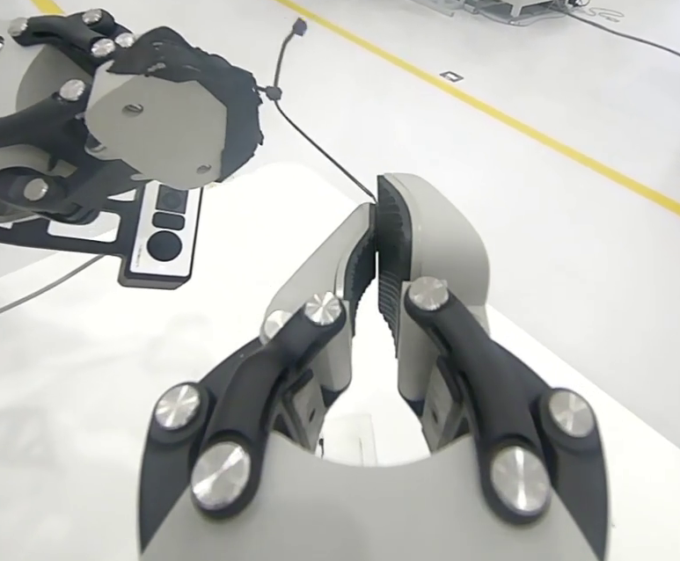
1. Do you think pixel (179, 418) or pixel (320, 161) is closer to the camera?
pixel (179, 418)
2. From the camera, how far is pixel (420, 62), in meters? Number only.
2.31
3. Please tell me the depth of pixel (433, 423) as seen from the camera. Report lengths in meters. Number only.
0.09
